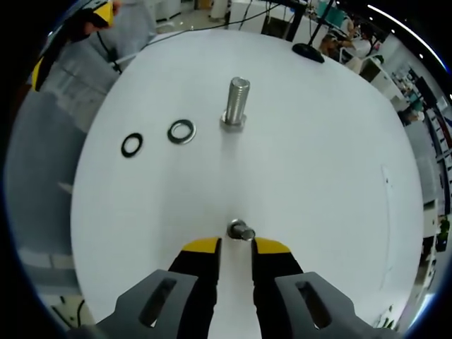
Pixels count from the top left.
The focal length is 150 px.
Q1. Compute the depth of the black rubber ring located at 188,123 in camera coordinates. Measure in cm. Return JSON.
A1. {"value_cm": 17.4}

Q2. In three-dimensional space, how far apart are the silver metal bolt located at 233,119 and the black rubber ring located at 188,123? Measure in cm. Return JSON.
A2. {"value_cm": 5.7}

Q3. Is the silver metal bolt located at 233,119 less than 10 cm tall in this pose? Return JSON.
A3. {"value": true}

